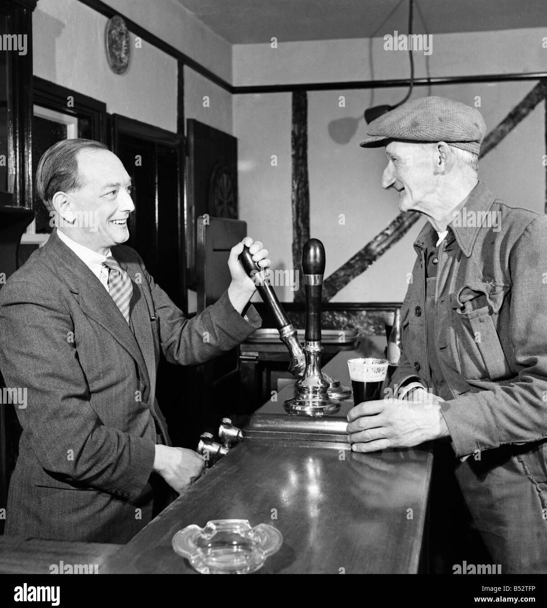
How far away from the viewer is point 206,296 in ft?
13.1

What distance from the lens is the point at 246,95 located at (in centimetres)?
661

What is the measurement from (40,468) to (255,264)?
0.85 meters

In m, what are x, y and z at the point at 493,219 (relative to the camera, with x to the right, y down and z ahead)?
(0.58, -0.22, 1.79)

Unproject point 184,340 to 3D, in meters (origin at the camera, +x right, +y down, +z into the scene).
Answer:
(-0.31, 0.13, 2.32)

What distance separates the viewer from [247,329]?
227 centimetres

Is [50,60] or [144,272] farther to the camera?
[50,60]

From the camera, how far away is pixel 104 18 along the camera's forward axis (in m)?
4.16

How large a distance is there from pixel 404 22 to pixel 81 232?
4.71 m

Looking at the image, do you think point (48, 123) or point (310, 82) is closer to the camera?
point (48, 123)

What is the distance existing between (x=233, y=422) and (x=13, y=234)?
1.69m

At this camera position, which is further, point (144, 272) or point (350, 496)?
point (144, 272)

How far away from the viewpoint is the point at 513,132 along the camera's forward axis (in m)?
6.14

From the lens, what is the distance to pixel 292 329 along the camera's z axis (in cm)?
200

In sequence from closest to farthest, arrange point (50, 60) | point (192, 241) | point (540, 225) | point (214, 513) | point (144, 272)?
point (214, 513) → point (540, 225) → point (144, 272) → point (50, 60) → point (192, 241)

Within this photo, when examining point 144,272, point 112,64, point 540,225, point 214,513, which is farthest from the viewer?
point 112,64

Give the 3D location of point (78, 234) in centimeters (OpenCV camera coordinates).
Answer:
(-58, -21, 201)

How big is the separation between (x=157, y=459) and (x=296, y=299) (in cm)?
487

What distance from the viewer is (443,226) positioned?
1.97m

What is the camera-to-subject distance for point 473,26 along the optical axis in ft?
19.5

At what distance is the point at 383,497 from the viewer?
140 centimetres

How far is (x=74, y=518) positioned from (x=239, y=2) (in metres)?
4.52

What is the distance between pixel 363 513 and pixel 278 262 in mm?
5399
